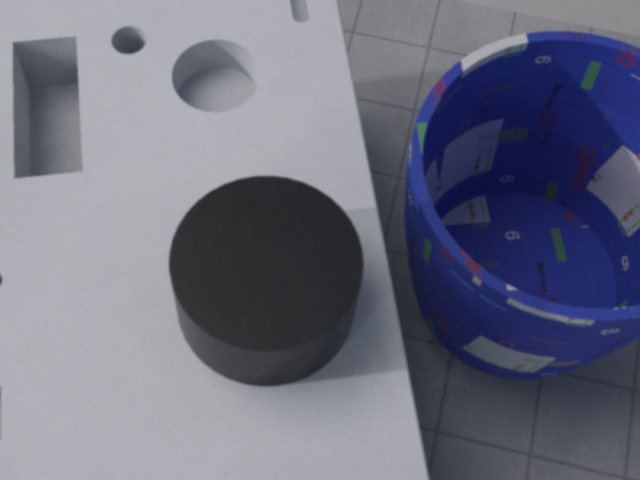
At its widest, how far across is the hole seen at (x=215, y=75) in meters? 0.023
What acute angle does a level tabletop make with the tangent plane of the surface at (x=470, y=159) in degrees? 80
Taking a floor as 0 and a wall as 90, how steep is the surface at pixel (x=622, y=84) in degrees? 86
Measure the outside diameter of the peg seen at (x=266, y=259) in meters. 0.042
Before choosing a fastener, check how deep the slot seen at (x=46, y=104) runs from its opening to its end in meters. 0.021
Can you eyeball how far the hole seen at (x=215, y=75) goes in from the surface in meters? 0.012
